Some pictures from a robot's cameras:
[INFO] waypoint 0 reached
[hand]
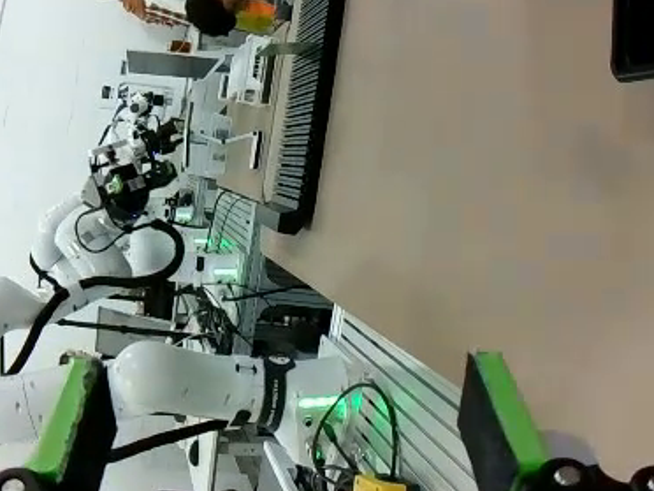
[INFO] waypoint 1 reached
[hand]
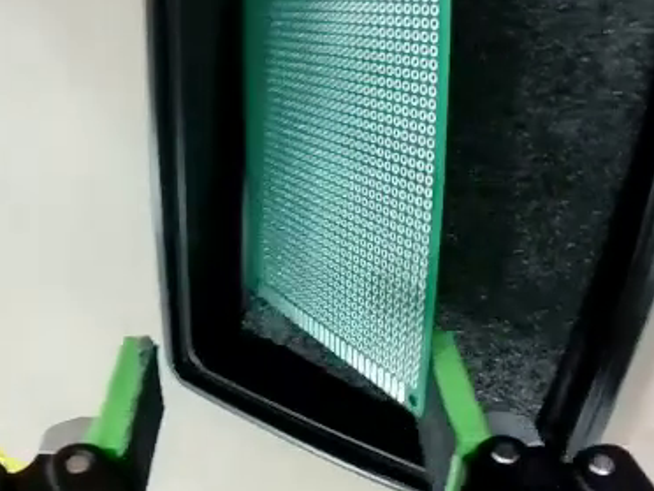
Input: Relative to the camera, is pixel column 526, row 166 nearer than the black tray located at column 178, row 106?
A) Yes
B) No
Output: A) Yes
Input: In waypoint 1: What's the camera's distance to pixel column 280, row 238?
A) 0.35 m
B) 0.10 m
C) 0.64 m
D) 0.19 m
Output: D) 0.19 m
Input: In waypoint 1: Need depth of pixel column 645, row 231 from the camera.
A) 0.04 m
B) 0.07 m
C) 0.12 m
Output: C) 0.12 m
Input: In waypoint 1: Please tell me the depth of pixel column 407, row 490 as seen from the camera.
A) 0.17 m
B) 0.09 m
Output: A) 0.17 m
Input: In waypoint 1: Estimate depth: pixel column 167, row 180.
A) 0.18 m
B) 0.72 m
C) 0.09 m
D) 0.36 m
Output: A) 0.18 m
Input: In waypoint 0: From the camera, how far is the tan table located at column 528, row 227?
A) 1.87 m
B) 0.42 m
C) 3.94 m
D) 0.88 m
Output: B) 0.42 m
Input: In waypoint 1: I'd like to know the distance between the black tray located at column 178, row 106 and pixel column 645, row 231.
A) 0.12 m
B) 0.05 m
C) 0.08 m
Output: A) 0.12 m
